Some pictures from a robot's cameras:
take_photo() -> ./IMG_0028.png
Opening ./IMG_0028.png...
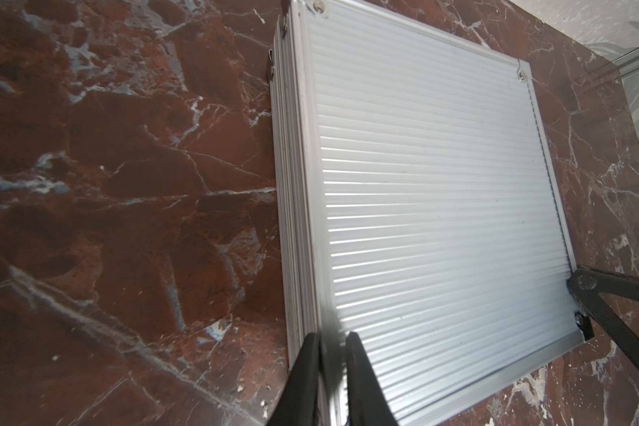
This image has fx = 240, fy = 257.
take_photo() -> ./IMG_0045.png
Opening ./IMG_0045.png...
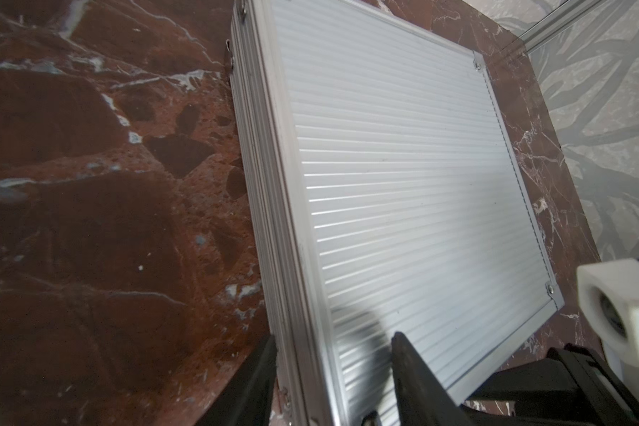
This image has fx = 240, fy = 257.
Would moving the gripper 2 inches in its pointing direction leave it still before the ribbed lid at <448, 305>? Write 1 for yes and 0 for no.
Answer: 0
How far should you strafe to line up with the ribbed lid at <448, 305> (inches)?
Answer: right by 2.3
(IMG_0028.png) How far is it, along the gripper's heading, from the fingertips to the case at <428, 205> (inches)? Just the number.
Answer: 2.2
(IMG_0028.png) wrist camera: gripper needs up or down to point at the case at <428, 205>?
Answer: up
